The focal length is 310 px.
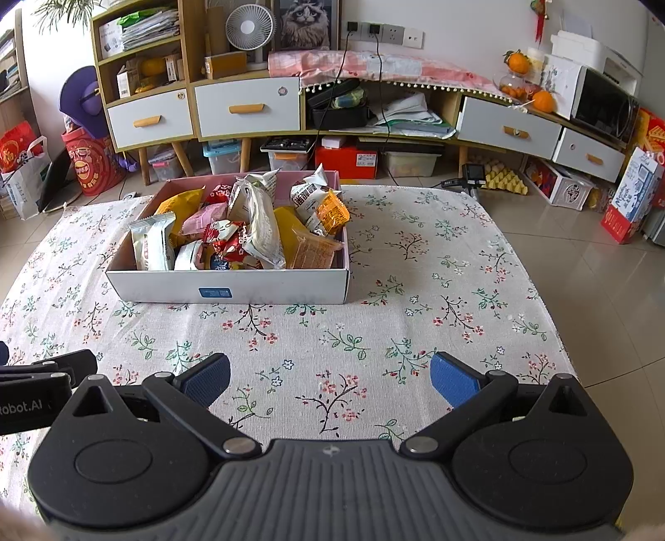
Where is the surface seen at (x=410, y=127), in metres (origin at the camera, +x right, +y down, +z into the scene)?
(0.283, -0.547, 0.963)

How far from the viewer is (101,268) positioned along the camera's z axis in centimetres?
34.1

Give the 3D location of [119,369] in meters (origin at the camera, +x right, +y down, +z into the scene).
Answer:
(-0.207, 0.085, 0.245)

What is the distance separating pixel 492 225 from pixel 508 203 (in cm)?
88.1

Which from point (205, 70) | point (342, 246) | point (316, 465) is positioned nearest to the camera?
point (316, 465)

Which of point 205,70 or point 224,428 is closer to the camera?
point 224,428

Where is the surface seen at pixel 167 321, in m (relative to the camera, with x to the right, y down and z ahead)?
(-0.168, 0.039, 0.289)

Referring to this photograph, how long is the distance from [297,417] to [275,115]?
3.306 ft

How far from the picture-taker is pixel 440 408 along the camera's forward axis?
232 mm

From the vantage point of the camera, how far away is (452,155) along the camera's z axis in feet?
3.96

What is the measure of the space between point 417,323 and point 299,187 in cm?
20.8

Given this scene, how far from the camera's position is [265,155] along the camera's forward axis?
3.868ft

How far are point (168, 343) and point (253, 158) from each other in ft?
3.51

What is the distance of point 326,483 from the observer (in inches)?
1.82

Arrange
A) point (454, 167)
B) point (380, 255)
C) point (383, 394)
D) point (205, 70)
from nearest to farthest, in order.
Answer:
point (383, 394), point (380, 255), point (205, 70), point (454, 167)

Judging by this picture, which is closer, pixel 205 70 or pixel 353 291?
pixel 353 291

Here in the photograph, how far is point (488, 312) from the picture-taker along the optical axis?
30.3 centimetres

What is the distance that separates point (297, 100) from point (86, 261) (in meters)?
0.84

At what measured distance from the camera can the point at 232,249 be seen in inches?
11.02

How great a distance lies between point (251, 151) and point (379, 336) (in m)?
1.10

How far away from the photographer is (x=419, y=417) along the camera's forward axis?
0.743 feet

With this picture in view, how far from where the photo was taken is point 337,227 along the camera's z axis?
12.54 inches

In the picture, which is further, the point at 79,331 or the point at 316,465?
the point at 79,331
